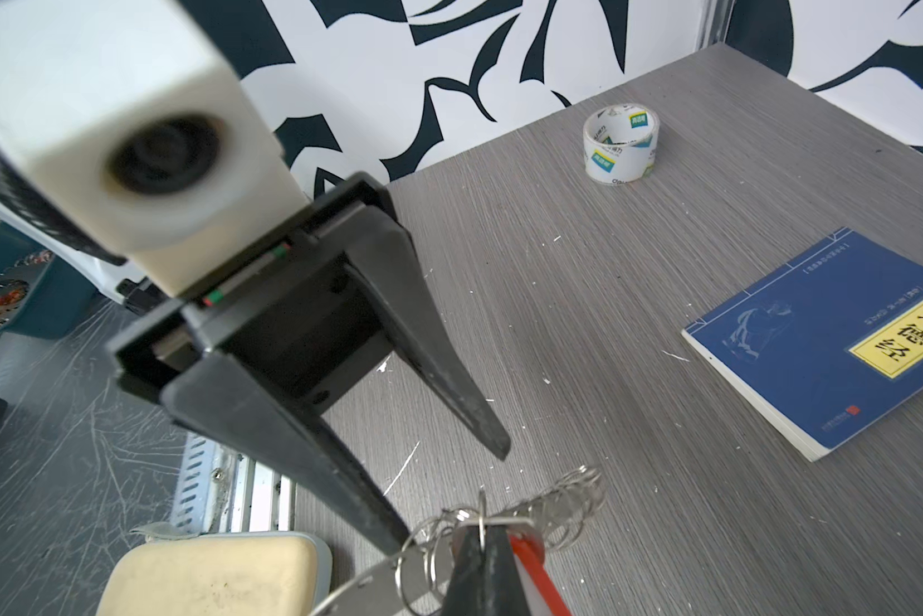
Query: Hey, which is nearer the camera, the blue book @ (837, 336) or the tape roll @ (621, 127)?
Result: The blue book is nearer.
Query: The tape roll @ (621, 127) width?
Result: The tape roll @ (621, 127): about 8.2 cm.
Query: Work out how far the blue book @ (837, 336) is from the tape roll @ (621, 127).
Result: About 33.7 cm, straight-line.
